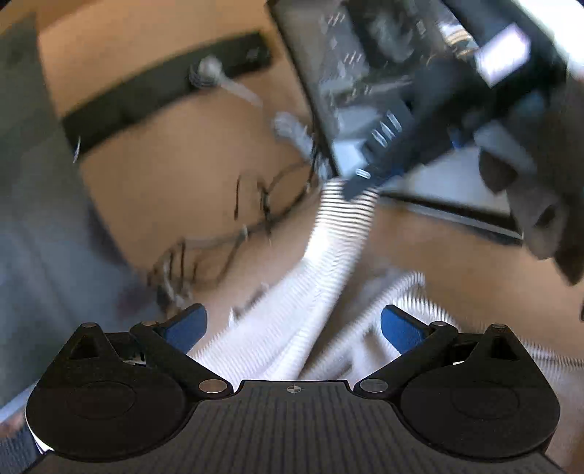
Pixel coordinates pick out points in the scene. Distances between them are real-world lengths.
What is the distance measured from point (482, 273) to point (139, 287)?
374 mm

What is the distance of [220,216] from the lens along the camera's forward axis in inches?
18.72

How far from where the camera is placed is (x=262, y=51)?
0.429 m

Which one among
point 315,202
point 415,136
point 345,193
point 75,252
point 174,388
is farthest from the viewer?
point 315,202

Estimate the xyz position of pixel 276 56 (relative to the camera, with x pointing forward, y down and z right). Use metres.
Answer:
(0.450, -0.360, -0.031)

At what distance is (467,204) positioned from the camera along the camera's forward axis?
288mm

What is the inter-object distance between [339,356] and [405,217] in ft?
0.844

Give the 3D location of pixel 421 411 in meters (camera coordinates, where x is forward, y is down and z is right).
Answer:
(0.046, 0.039, 0.029)

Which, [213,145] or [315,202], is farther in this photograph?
[315,202]

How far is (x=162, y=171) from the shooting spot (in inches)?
16.12

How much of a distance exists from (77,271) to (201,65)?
379 millimetres

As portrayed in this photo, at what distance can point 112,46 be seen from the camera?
29.9 centimetres

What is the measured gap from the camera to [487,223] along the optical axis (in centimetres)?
27.2

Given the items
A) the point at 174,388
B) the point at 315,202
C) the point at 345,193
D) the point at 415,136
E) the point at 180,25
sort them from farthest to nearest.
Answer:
the point at 315,202 → the point at 180,25 → the point at 345,193 → the point at 415,136 → the point at 174,388

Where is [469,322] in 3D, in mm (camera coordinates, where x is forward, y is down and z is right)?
(209, 80, 169)

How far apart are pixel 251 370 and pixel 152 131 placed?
39.3 cm

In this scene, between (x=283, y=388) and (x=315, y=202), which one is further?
(x=315, y=202)

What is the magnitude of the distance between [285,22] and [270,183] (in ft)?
0.995

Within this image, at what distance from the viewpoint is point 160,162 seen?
1.327 feet

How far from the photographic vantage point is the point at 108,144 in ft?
1.153

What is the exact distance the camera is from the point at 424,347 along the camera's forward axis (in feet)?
0.247

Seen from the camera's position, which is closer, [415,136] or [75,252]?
[415,136]

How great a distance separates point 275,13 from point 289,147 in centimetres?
26.9
